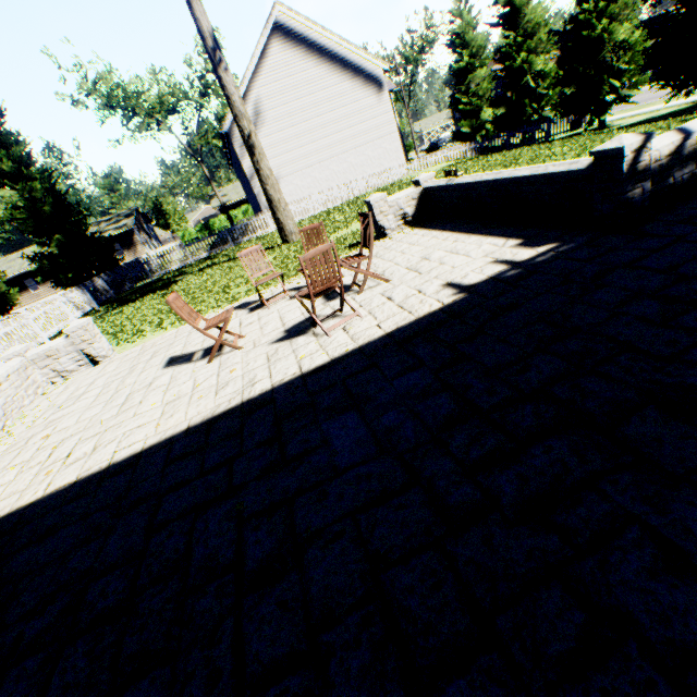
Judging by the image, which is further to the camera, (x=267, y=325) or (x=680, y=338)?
(x=267, y=325)

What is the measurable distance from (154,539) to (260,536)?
961 mm

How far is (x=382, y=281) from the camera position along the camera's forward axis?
19.4 feet

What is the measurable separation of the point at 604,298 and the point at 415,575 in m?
2.99

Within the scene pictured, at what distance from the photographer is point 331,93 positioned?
21.0 metres

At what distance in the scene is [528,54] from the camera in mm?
22031

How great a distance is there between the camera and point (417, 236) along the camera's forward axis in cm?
769

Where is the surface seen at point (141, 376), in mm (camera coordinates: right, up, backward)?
(-3644, -488, -6121)

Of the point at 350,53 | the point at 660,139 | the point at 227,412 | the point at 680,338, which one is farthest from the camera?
the point at 350,53

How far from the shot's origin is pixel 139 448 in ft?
12.9

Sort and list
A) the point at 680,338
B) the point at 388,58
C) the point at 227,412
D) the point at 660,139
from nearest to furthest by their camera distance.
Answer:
the point at 680,338 < the point at 227,412 < the point at 660,139 < the point at 388,58

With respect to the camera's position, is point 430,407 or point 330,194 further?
point 330,194

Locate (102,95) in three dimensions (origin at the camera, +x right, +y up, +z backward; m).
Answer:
(-21.74, 22.41, -30.84)

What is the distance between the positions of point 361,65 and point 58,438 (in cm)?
2477

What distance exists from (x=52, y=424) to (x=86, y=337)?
8.74 ft

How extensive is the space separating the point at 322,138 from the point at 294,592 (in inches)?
969

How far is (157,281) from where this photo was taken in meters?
19.2

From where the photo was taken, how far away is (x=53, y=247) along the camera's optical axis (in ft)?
72.0

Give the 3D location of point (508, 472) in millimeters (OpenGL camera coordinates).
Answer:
(955, -740, -2086)

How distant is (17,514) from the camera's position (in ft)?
11.9

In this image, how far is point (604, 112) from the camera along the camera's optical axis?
19.1m

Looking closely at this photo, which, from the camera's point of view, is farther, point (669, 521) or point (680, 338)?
point (680, 338)

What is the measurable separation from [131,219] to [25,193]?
21.3m
